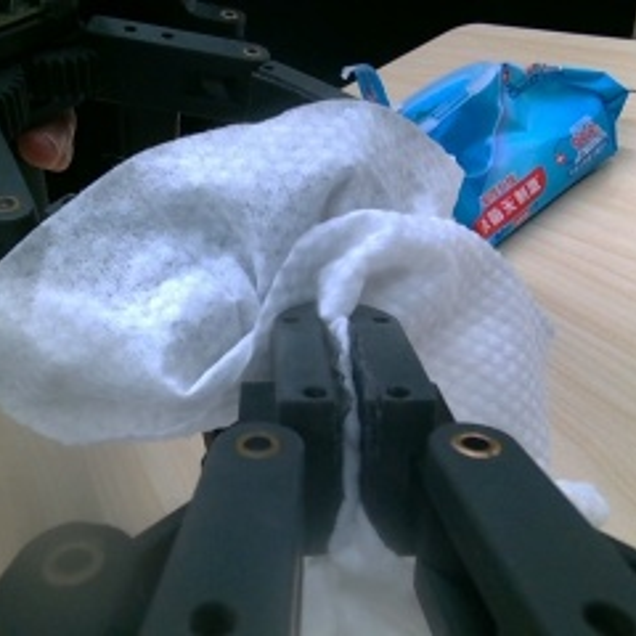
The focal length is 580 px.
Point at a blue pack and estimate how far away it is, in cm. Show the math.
Location: (520, 120)
Edges: (474, 65), (566, 188)
Span in pixels = √((566 − 474)² + (188 − 65)²) = 154 px
Real span ≈ 9.0 cm
Distance = focal length × real span ÷ span in pixels = 580 × 9.0 ÷ 154 = 33.9 cm
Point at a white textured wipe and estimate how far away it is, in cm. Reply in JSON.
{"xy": [271, 215], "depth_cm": 10.9}
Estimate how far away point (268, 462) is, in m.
0.067
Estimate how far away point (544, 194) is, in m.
0.329
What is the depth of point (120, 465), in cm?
30.0
